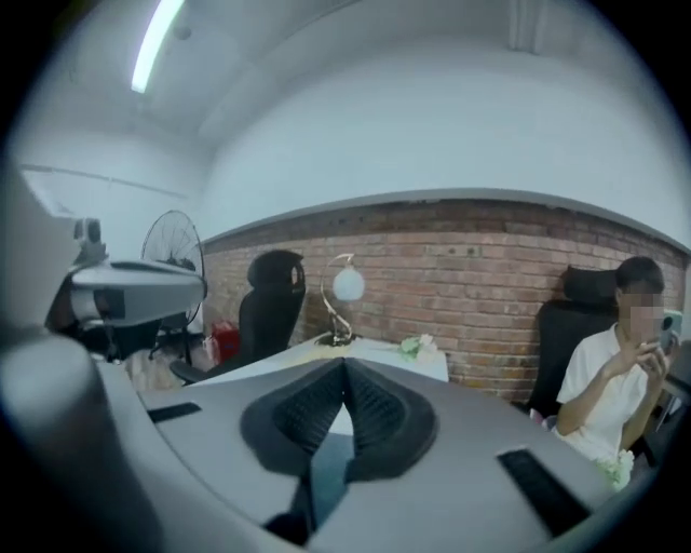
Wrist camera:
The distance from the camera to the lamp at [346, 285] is 648 mm.
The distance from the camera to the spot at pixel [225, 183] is 1472 mm.
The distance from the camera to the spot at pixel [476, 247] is 612 mm.
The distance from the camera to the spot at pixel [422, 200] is 714 mm.
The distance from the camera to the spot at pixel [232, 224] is 1282 mm.
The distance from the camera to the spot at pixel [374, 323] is 818 mm.
